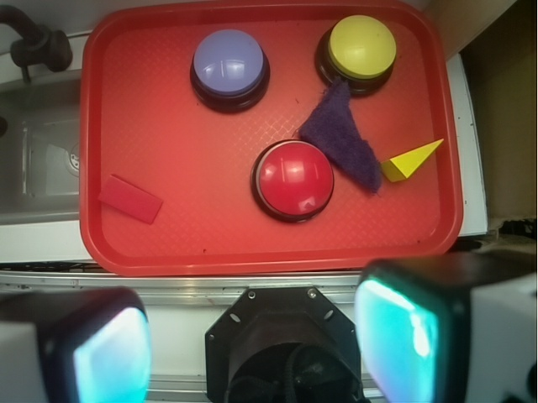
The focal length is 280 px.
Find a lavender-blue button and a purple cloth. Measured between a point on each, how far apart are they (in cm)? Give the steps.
Lavender-blue button: at (229, 58), depth ≈ 27.9 cm
Purple cloth: at (329, 129), depth ≈ 29.2 cm
Difference in the image plane ≈ 12.7 cm
Depth difference = 29.2 - 27.9 = 1.3 cm
Straight-line distance = √(difference in the image plane² + depth difference²) = √(12.7² + 1.3²) = 12.8 cm
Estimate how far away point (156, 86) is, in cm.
30.7
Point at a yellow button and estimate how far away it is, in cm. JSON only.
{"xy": [361, 42], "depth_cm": 27.8}
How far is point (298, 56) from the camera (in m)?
0.311
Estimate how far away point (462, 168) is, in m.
0.310
